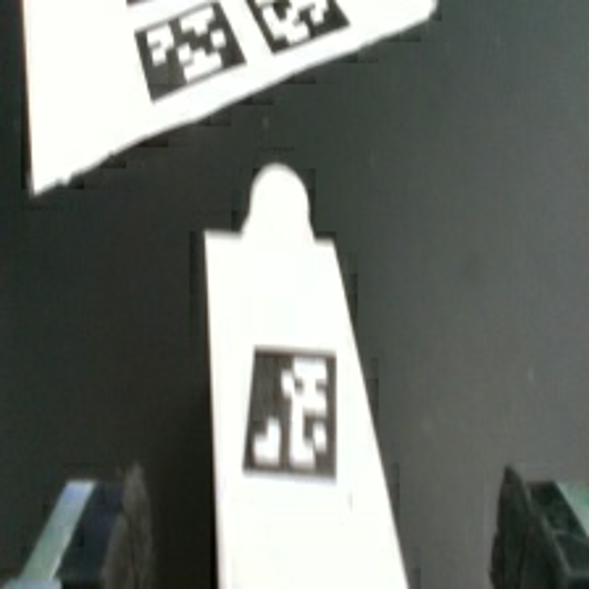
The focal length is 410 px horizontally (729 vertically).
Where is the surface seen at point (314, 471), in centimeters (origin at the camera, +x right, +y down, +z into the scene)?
(0.3, 2.1, 8.7)

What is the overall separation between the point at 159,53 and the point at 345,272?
0.401 ft

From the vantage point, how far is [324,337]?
0.100 m

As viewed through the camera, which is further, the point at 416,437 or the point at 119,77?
the point at 119,77

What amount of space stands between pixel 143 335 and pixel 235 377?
61 millimetres

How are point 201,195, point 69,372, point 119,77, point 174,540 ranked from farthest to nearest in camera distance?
1. point 119,77
2. point 201,195
3. point 69,372
4. point 174,540

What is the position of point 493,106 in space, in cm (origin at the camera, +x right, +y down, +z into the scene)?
(9.2, -4.9, 19.7)

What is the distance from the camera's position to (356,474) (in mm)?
86

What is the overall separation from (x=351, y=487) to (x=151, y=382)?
0.078 metres

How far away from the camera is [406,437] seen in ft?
0.423

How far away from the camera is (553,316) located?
14.8 centimetres

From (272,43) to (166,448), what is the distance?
136 mm

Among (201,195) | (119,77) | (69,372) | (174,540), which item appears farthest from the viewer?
(119,77)

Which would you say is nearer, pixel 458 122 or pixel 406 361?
pixel 406 361

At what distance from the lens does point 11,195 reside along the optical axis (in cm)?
17.0

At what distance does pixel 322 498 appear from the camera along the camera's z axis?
85 millimetres

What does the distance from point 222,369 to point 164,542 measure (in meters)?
0.040

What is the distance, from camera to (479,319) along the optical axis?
0.483 feet

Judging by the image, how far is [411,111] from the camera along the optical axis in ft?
0.640

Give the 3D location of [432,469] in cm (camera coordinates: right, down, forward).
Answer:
(4.0, 3.0, 12.5)

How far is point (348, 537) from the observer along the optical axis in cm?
8.1

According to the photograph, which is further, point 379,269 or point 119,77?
point 119,77

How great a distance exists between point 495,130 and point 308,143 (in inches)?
3.37
